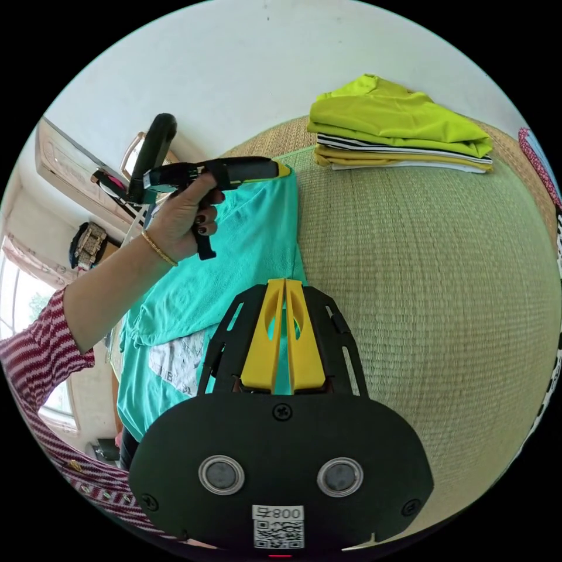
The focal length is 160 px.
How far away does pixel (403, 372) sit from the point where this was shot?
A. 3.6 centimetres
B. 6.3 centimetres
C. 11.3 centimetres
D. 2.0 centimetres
C
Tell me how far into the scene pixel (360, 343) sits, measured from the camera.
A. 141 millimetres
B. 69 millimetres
A
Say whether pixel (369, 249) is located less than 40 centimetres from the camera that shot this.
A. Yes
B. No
A
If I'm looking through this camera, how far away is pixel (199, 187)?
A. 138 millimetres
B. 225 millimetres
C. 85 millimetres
A
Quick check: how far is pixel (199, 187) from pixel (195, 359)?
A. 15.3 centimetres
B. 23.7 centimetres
B
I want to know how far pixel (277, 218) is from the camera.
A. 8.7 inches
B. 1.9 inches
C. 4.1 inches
A
